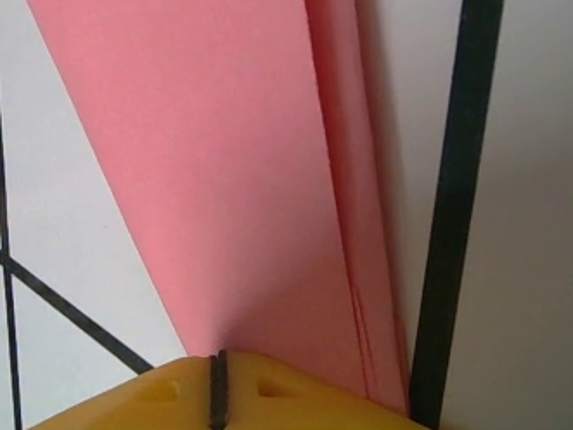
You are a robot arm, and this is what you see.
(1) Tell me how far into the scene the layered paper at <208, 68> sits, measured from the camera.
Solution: 7.9 cm
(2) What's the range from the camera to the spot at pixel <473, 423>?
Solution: 7.5 cm
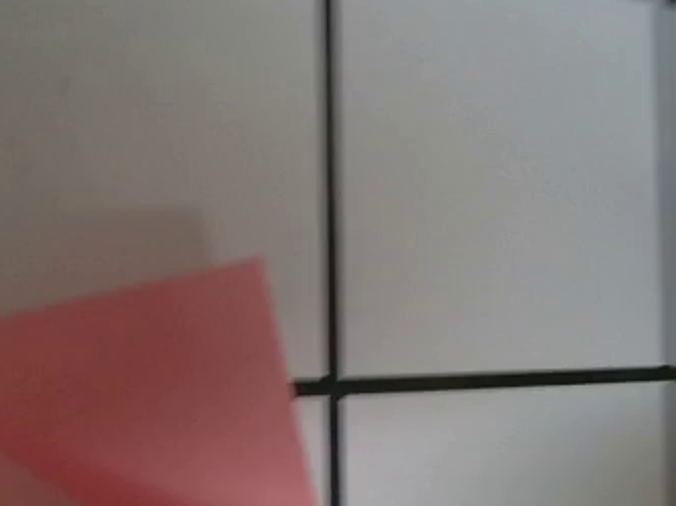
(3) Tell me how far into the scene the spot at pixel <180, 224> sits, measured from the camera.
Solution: 15.5 cm
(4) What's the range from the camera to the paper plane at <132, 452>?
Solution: 14.5 cm
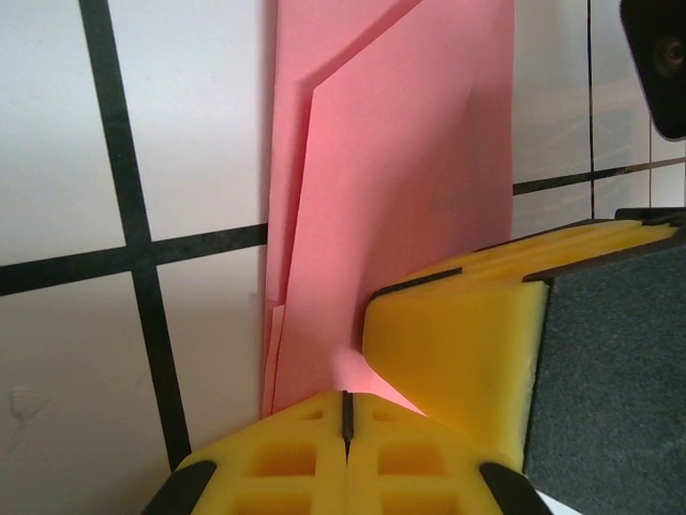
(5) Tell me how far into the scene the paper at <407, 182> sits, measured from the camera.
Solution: 10.8 cm
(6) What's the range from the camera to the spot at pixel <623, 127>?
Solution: 22.2 cm
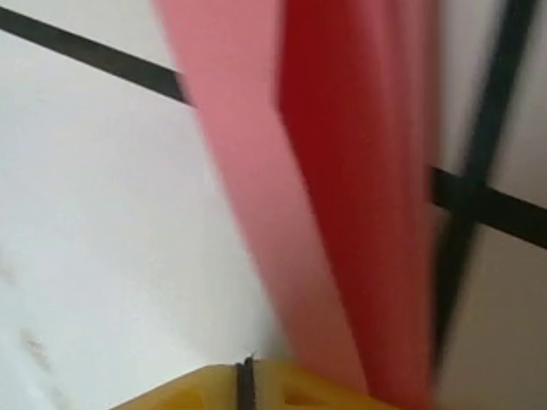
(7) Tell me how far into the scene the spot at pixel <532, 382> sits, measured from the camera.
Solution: 7.6 cm
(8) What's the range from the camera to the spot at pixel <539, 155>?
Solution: 6.8 cm
